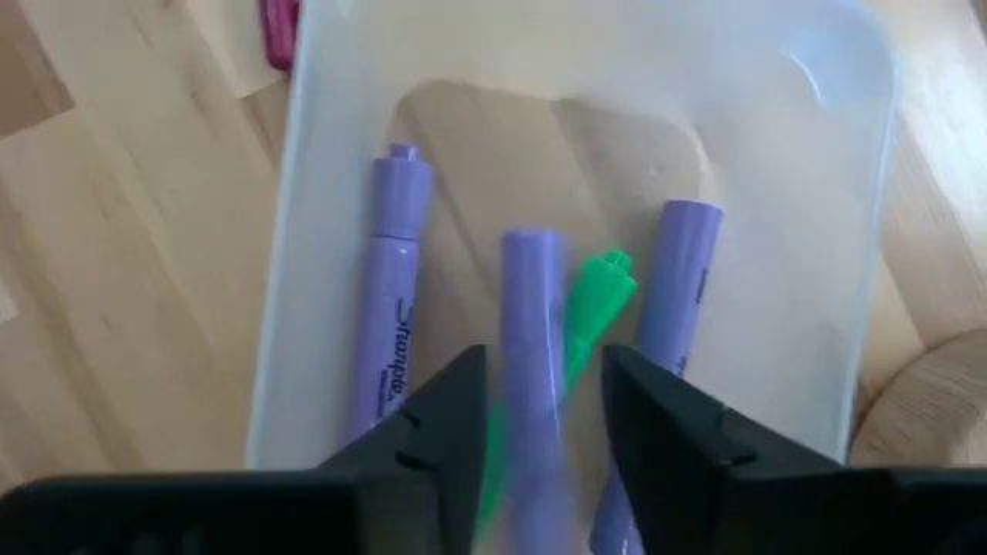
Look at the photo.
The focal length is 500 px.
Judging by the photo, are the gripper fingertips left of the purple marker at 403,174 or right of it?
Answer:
right
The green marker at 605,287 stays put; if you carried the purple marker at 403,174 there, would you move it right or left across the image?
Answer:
right
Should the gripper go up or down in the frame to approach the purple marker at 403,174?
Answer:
up
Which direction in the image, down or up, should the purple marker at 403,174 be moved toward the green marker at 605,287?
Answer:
down
